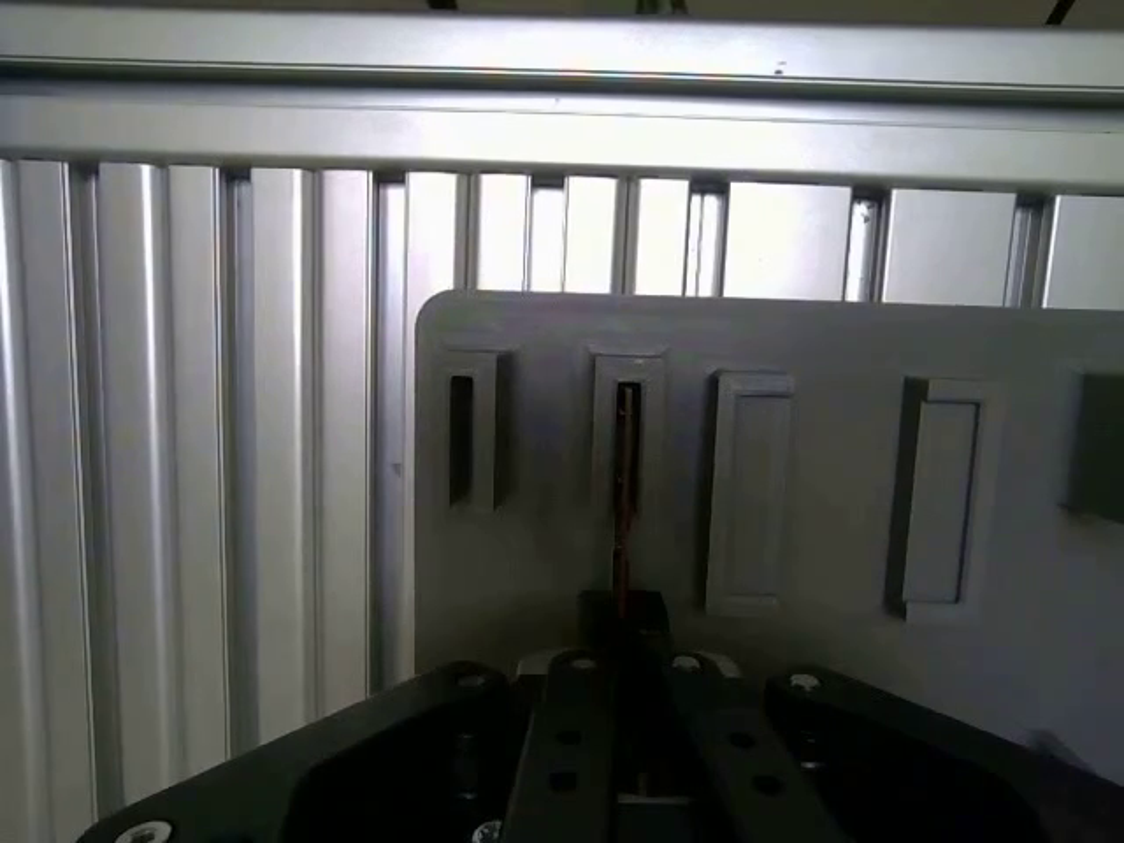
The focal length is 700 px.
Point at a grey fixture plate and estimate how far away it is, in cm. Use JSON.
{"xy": [856, 464], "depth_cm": 16.6}
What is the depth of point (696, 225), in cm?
17.0
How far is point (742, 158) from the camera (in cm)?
16.7
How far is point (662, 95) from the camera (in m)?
0.17
